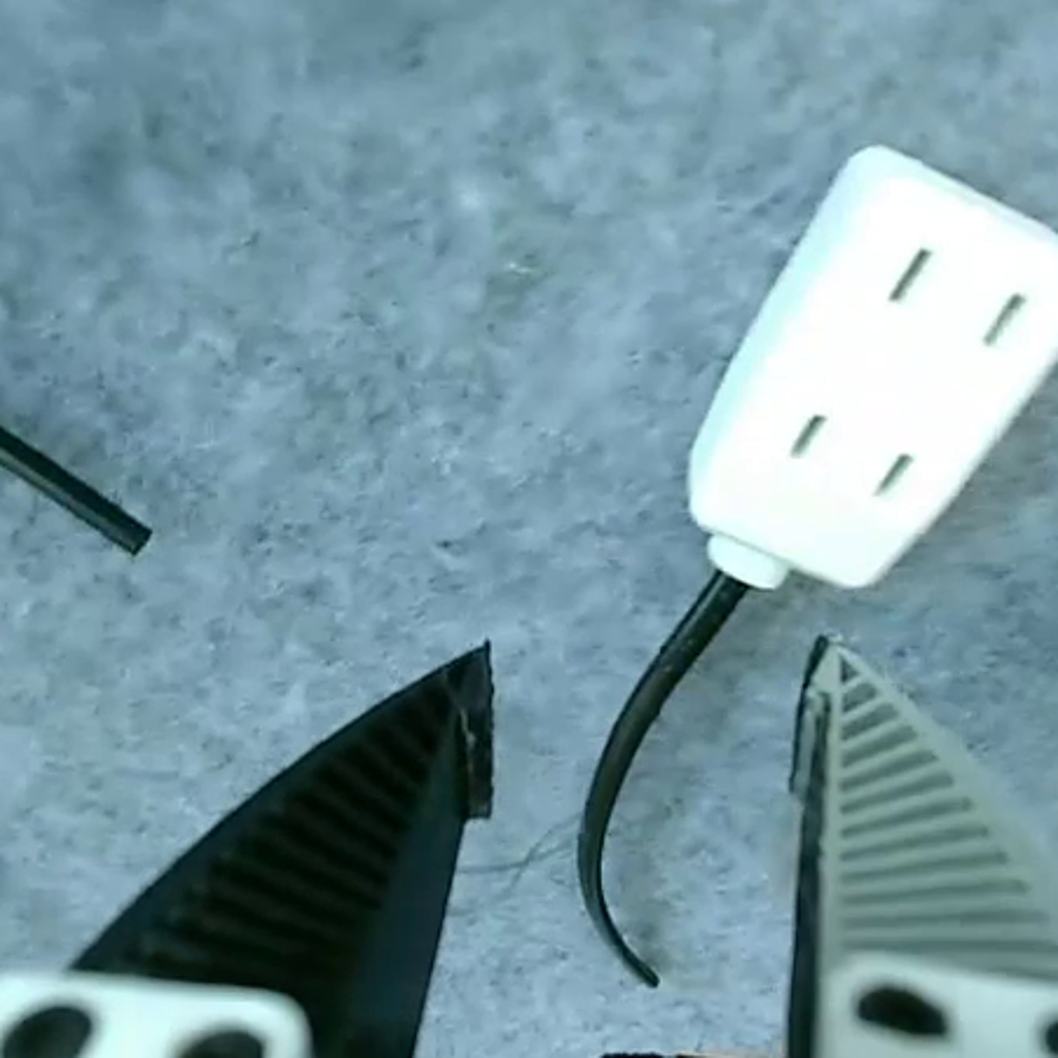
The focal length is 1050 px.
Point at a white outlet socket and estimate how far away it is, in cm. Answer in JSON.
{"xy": [892, 371], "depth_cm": 12.3}
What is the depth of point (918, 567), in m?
0.162
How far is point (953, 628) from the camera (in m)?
0.169
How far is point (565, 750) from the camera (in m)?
0.186
